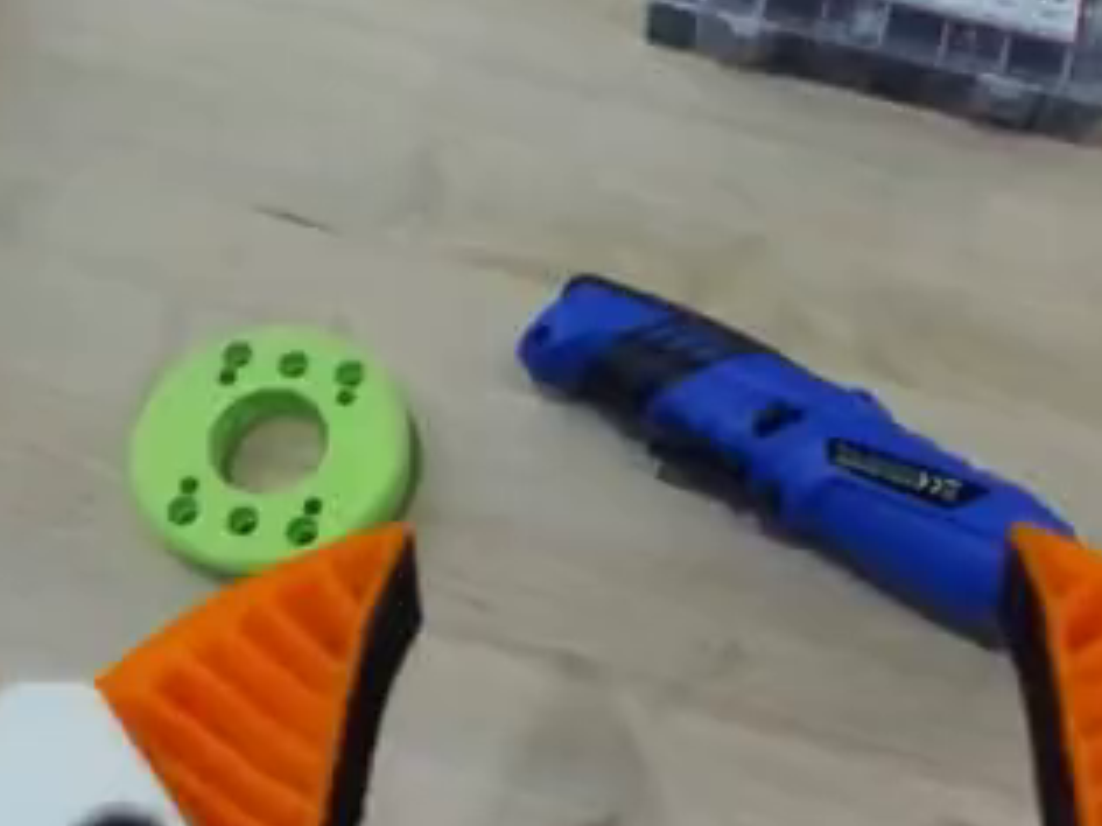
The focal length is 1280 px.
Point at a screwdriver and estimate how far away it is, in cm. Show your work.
Location: (795, 456)
Opposite edges: (751, 510), (827, 380)
Span in pixels = √((827 - 751)² + (510 - 380)²) = 151 px
Actual span ≈ 5.0 cm
Depth = focal length × actual span / span in pixels = 1280 × 5.0 / 151 = 42.4 cm
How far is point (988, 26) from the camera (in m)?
0.483
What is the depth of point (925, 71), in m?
0.484
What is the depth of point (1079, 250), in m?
0.488
